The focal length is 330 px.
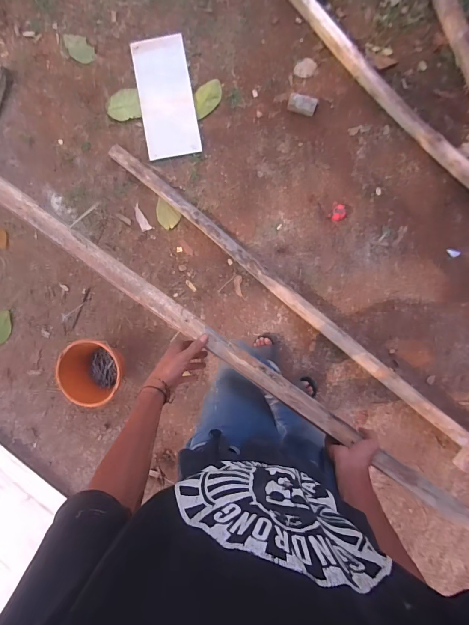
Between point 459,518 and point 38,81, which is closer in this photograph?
point 459,518

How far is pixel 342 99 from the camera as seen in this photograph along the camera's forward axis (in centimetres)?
137.6

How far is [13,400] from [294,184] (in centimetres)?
151.2

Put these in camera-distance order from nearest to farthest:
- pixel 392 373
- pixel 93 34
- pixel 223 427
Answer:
pixel 223 427 < pixel 392 373 < pixel 93 34

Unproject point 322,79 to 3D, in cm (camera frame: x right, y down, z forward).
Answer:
(35.4, -94.1, 137.7)

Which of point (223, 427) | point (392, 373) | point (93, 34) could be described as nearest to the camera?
point (223, 427)

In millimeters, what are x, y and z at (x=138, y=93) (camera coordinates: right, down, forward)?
(-398, -902, 1387)

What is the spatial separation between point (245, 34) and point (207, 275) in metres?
0.997

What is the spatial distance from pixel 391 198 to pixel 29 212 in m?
1.271

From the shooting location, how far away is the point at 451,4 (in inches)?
51.50

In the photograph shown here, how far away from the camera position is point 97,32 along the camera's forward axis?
140.6 cm

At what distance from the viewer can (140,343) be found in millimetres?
1405

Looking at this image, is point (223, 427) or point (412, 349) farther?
point (412, 349)

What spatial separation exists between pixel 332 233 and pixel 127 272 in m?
0.969

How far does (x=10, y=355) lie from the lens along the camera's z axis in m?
1.442

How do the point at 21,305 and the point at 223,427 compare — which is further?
the point at 21,305

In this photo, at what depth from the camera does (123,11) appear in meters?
1.410

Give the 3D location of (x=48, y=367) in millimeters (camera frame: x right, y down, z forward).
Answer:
(-815, 238, 1434)

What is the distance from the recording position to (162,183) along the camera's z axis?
1.381 metres

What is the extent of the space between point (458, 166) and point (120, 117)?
136.6cm

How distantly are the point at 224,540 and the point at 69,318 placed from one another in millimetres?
1365

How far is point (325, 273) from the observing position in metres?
1.362

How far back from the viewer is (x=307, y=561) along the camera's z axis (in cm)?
27.6
